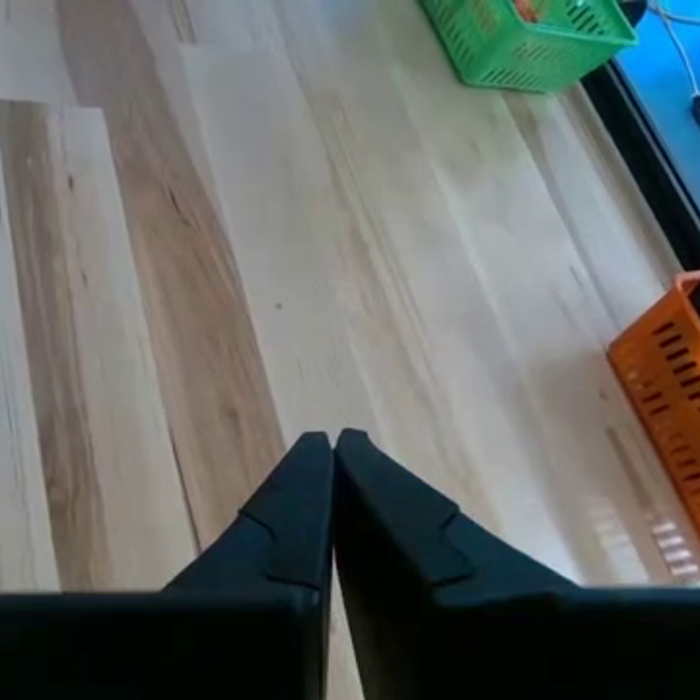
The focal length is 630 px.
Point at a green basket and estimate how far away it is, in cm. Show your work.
Location: (520, 55)
Edges: (444, 45), (630, 45)
Size in the image = 630 - 444 = 186 px
True size ≈ 11.5 cm
Distance = focal length * true size / size in the image = 630 * 11.5 / 186 = 39.0 cm
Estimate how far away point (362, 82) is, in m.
0.359
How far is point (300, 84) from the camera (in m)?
0.336
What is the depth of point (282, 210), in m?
0.292
